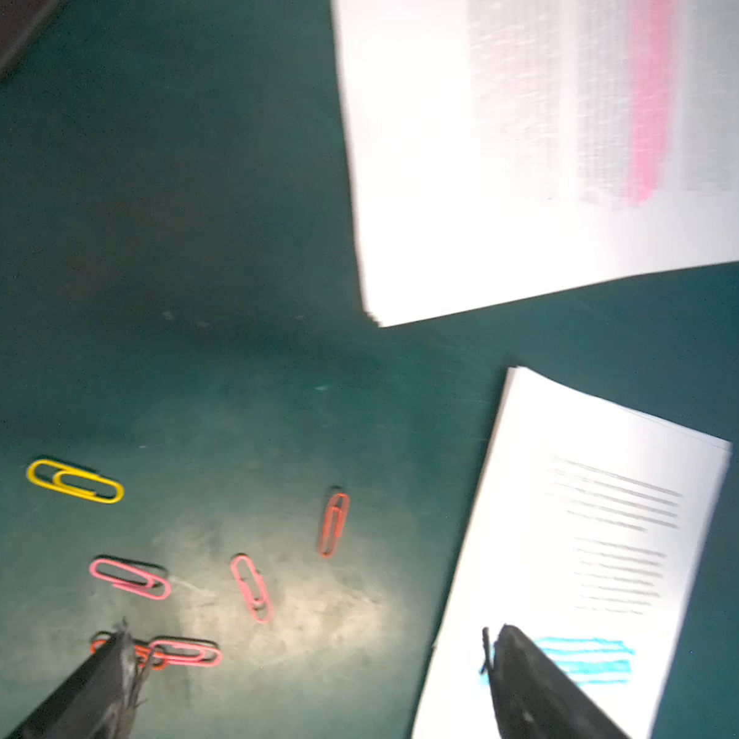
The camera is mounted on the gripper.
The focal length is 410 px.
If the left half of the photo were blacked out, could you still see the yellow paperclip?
no
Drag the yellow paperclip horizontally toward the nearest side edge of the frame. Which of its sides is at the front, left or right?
left
